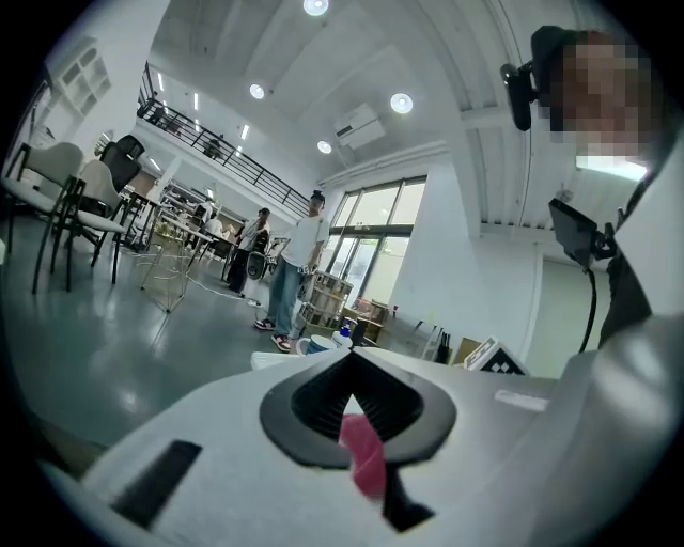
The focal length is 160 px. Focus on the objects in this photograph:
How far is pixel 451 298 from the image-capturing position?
236.7 centimetres

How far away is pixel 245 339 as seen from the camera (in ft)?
4.582

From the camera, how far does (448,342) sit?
2.100 m

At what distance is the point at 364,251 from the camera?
437.1 cm

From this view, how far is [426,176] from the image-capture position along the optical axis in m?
3.802

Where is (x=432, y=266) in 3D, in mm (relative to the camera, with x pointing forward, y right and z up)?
(2776, 1573, 60)

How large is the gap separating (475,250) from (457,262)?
0.371 metres

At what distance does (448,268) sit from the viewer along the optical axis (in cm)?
257.2

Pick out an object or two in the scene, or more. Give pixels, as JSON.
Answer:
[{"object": "pink strip", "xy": [366, 456]}]

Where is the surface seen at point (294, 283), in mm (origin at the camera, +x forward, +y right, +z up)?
(1564, -527, -139)

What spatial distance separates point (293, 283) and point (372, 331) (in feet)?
5.883

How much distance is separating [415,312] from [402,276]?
76.7cm

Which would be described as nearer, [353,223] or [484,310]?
[484,310]

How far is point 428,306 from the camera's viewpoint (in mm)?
2568

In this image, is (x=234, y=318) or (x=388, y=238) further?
(x=388, y=238)

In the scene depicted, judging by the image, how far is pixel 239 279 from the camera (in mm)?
3028

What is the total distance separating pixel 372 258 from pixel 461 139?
125.93 inches
